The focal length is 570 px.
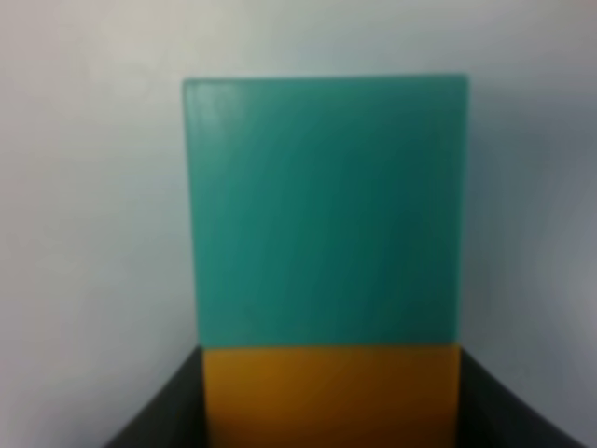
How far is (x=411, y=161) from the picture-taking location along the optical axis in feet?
0.279

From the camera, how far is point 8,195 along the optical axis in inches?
4.62

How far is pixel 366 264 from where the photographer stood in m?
0.089

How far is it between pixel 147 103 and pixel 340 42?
40 mm

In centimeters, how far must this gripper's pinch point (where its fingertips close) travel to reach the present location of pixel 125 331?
4.1

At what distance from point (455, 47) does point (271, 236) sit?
0.057 m

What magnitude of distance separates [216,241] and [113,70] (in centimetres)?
4.7

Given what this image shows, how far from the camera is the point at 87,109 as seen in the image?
11.4 cm

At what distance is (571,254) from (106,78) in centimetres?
10.3

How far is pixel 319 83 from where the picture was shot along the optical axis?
0.081m

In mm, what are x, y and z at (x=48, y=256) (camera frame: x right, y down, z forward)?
(-53, 7, 120)

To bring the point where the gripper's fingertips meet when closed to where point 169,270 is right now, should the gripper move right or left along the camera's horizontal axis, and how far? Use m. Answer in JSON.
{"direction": "left", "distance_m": 0.031}

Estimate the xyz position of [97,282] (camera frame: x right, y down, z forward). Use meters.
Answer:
(-0.043, 0.012, 0.122)

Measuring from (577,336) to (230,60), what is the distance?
0.096 m

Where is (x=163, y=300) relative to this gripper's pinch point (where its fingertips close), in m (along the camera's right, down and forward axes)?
(-0.032, -0.014, 0.003)

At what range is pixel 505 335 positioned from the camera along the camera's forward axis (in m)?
0.128

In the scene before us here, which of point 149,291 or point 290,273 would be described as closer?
point 290,273

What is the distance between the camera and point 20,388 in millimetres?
126

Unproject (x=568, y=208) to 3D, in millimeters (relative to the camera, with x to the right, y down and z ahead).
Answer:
(57, -3, 121)

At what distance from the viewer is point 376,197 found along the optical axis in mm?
86

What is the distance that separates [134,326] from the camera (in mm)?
124

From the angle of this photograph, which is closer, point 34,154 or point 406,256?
point 406,256

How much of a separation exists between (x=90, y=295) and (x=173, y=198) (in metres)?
0.028

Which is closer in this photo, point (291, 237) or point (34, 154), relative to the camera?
point (291, 237)
